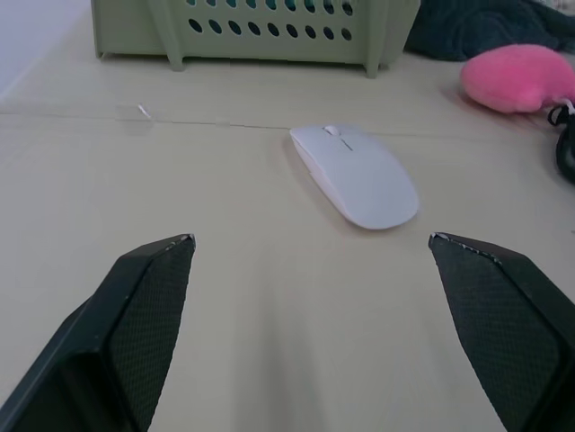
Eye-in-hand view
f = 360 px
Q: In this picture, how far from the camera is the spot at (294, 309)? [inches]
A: I'd estimate 7.6 in.
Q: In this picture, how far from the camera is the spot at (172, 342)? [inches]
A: I'd estimate 3.3 in.
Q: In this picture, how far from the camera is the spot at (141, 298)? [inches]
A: I'd estimate 2.6 in.
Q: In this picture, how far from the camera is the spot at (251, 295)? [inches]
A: I'd estimate 7.8 in.
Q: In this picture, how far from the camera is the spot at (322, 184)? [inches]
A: I'd estimate 10.3 in.
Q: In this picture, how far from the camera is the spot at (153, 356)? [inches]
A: I'd estimate 2.8 in.
